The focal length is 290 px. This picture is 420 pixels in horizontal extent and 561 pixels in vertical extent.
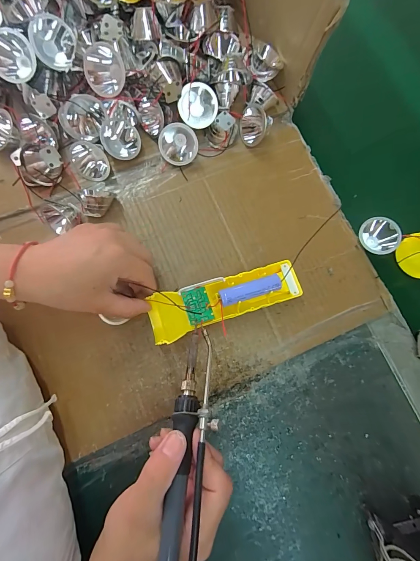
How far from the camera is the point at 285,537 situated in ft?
0.90

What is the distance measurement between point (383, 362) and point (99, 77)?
1.331ft

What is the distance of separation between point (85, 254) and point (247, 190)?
202 millimetres

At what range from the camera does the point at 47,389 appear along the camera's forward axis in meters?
0.29

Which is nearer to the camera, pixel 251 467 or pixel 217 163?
pixel 251 467

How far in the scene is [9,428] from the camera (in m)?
0.21

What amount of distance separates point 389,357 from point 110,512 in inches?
11.50

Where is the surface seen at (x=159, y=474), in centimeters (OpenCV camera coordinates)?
(-3.4, 13.1, 19.6)

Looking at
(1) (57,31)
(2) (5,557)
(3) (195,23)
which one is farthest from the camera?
(3) (195,23)

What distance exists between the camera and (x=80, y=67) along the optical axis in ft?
0.97

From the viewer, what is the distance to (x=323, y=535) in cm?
27.3

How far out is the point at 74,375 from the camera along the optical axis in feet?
0.97

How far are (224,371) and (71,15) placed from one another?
1.375ft

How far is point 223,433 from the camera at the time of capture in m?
0.29

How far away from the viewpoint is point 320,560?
0.27m

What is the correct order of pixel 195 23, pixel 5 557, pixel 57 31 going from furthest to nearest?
pixel 195 23 > pixel 57 31 > pixel 5 557

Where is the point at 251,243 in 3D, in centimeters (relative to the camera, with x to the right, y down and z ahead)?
(4.7, -4.2, 32.8)

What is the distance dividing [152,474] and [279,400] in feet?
0.51

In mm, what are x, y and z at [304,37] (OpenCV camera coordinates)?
(95, -244, 289)

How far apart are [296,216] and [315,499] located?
0.29m

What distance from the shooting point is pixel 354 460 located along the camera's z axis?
286 millimetres

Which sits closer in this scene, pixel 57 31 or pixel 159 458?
pixel 159 458

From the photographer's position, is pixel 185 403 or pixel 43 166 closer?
pixel 185 403
